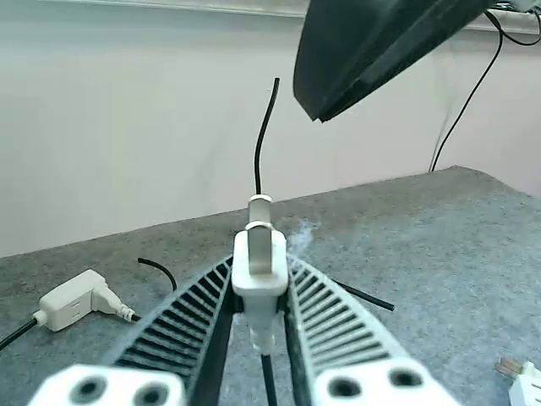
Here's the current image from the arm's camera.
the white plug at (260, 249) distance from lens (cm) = 10.9
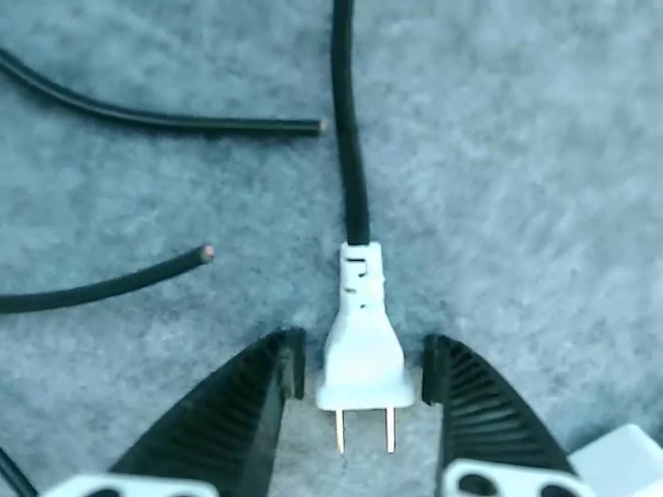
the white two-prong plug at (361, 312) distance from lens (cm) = 11.2
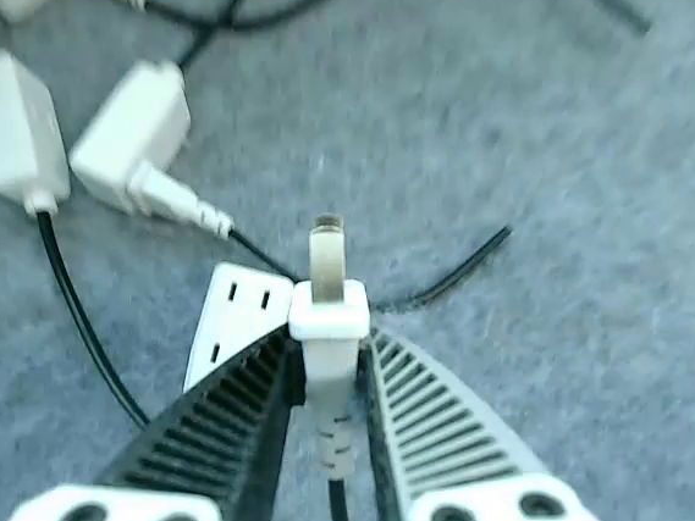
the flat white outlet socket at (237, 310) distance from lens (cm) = 19.0
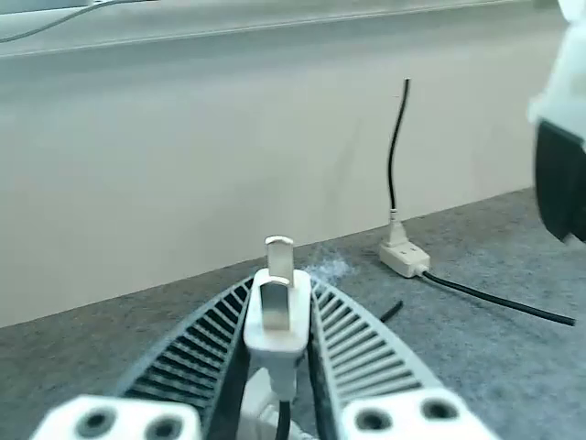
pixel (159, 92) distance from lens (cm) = 39.8
